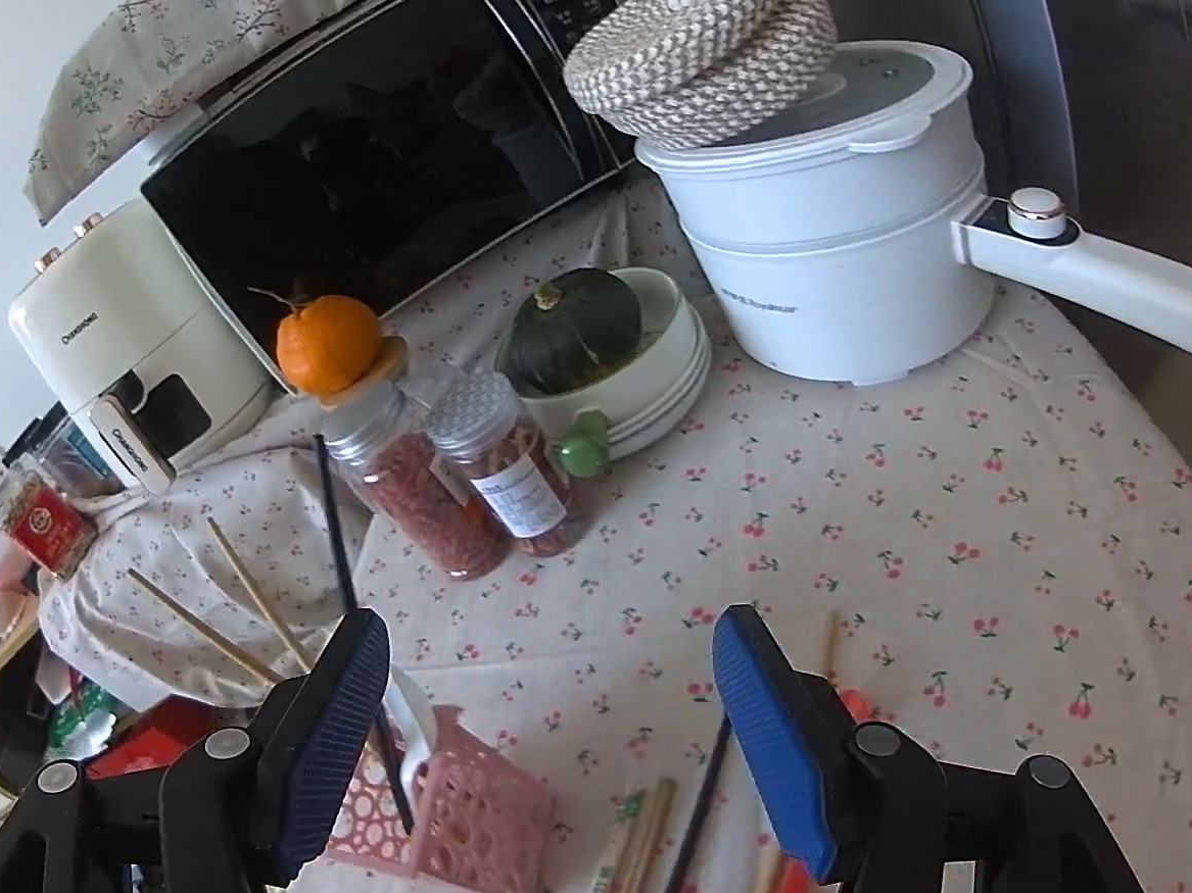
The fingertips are 19.2 centimeters off the table.
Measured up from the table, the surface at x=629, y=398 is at 5.6 centimeters.
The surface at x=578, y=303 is 10.5 centimeters above the table.
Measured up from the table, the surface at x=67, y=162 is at 41.8 centimeters.
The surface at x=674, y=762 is 0.0 centimeters above the table.
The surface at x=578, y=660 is 0.0 centimeters above the table.
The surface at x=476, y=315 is 6.1 centimeters above the table.
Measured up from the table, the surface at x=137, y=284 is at 29.5 centimeters.
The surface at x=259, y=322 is 19.1 centimeters above the table.
